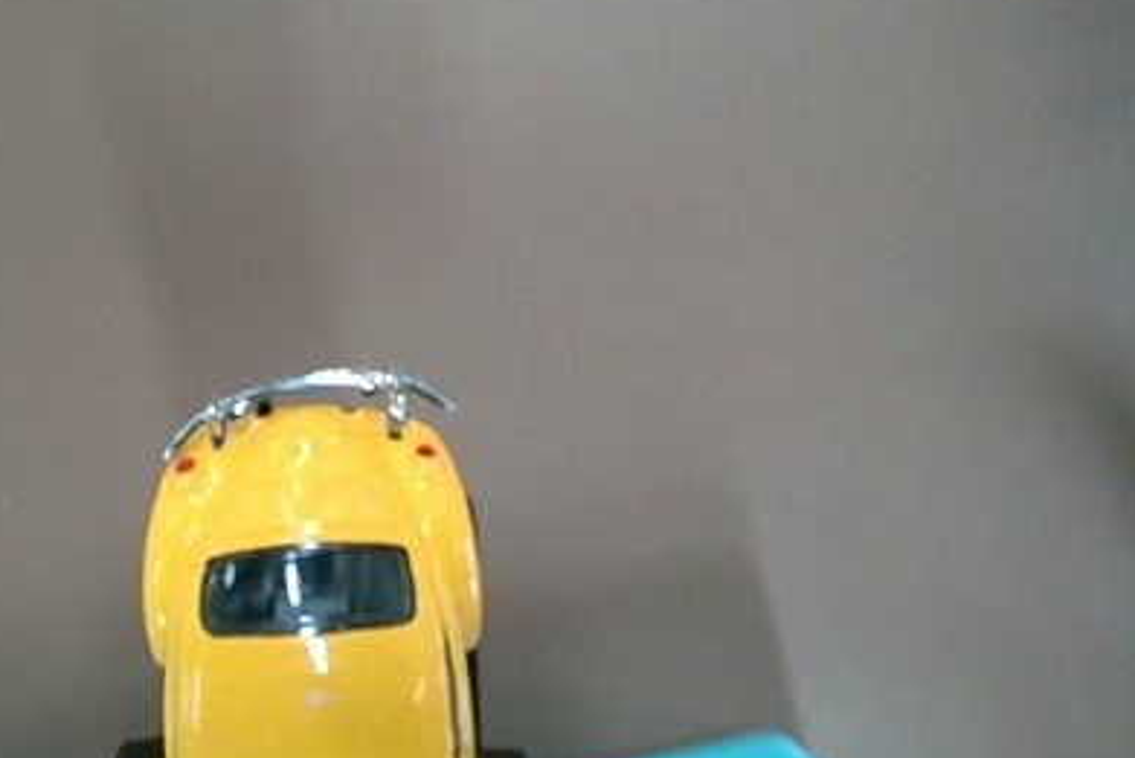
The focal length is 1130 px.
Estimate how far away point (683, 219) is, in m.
0.307
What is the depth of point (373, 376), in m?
0.314
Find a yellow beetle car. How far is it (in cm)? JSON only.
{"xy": [312, 541], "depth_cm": 14.5}
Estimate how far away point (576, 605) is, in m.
0.321
